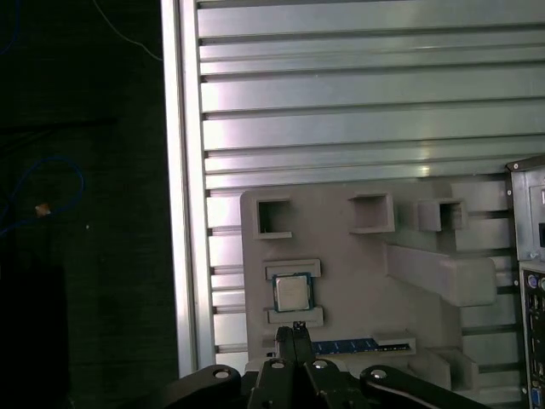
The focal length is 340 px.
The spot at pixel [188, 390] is 9.8 inches above the table.
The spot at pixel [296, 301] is 0.8 inches above the table.
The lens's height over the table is 13.6 inches.
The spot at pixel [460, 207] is 1.6 inches above the table.
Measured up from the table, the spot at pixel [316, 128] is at 0.0 inches.
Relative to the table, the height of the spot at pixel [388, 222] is 1.7 inches.
